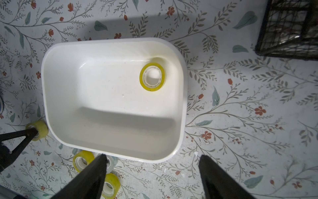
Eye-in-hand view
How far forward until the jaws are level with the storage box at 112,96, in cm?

14.9 centimetres.

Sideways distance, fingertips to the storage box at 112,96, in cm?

Left: 9.2 centimetres.

